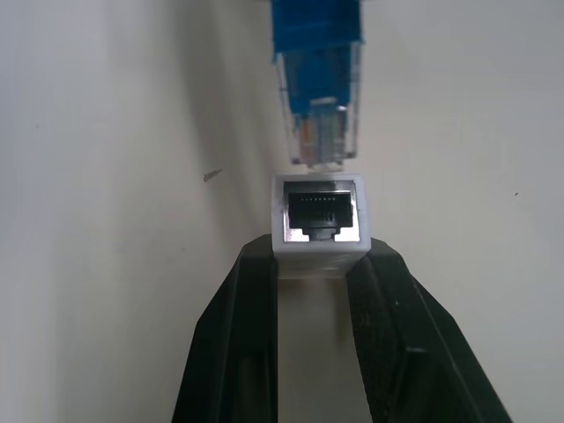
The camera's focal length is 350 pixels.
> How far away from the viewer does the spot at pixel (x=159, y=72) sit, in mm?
Roughly 147 millimeters.
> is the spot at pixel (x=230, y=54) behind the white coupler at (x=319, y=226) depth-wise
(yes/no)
Yes.
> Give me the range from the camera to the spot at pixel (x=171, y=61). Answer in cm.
Roughly 15 centimeters.
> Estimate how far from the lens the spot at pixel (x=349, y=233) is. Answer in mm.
Roughly 78 millimeters.
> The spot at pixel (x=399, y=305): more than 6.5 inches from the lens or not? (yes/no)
No.
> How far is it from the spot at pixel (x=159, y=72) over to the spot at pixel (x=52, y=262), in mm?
Roughly 87 millimeters.
